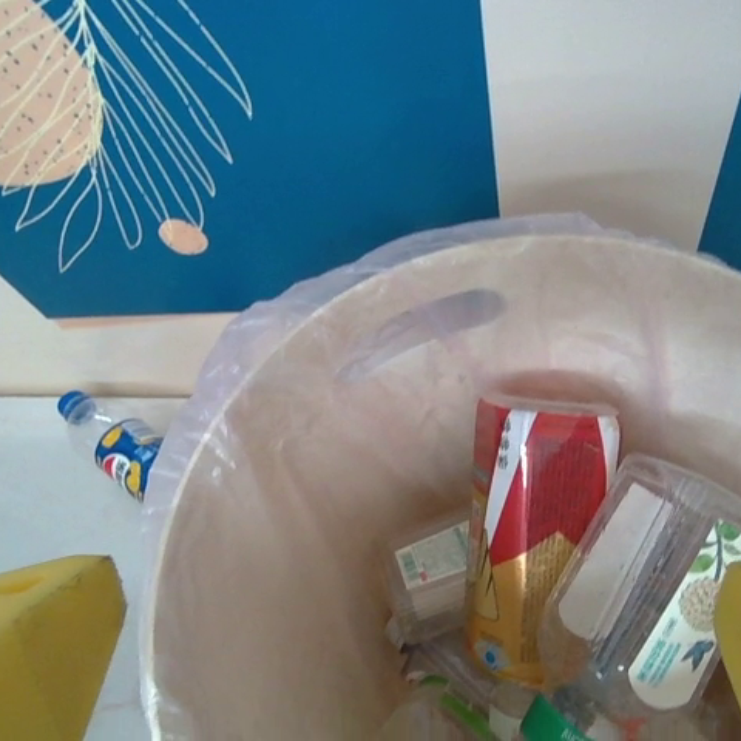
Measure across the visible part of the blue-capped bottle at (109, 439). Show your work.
Actual span ≈ 4.7 cm
Opposite edges: (94, 457), (129, 416)
Span in pixels = √((129 − 94)² + (457 − 416)²) = 54 px
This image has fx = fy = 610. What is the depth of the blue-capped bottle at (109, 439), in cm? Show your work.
Depth = focal length × actual span / span in pixels = 610 × 4.7 / 54 = 53.1 cm
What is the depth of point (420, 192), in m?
0.377
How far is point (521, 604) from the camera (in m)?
0.292
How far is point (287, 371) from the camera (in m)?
0.259
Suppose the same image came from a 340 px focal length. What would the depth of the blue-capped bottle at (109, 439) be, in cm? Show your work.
Depth = focal length × actual span / span in pixels = 340 × 4.7 / 54 = 29.6 cm
